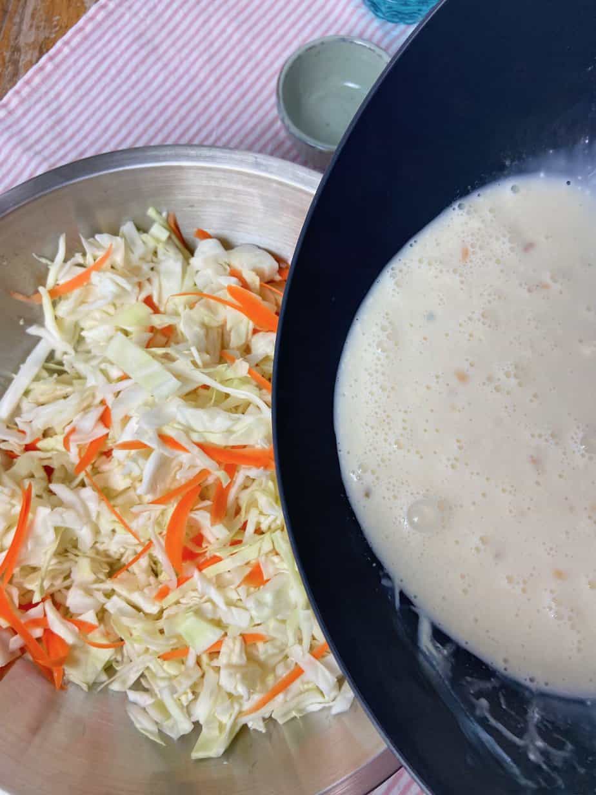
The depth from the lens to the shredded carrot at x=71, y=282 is 0.605 meters.
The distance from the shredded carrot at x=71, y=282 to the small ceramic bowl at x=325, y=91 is 0.202 meters.
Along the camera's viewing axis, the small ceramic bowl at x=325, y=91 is 0.658 meters out.
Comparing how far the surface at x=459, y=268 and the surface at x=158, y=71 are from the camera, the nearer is the surface at x=459, y=268.
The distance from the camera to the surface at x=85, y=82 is 0.669 meters.
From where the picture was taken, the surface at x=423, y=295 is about 0.472 meters away.
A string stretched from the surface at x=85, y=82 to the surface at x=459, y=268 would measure 0.320 meters.
